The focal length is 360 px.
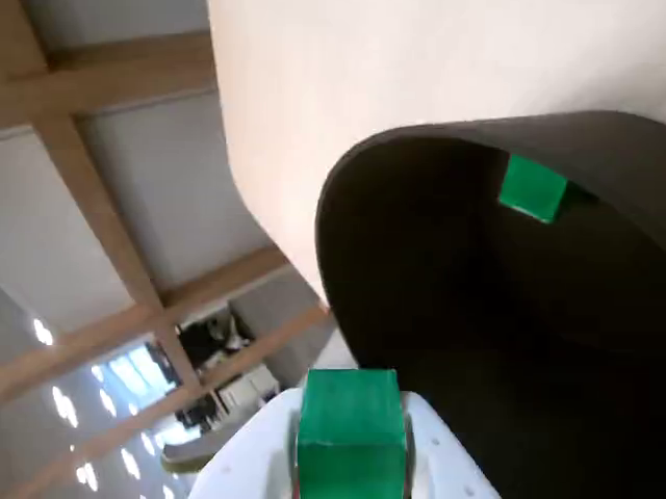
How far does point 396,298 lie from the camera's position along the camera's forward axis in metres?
0.164

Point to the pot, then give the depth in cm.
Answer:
(417, 312), 16.8 cm

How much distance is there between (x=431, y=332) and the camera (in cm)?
16.9

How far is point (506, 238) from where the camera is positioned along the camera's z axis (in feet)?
0.549

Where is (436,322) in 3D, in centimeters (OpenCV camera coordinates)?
(6.3, 2.3, 17.0)

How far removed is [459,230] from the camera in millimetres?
168

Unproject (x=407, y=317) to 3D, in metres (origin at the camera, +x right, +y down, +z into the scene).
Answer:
(0.048, 0.021, 0.166)

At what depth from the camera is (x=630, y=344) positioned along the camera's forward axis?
145mm

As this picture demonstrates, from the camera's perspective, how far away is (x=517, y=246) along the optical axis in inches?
6.53

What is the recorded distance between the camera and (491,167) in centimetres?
15.1

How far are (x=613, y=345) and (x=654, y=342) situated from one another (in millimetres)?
15

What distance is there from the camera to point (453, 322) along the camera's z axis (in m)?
0.172
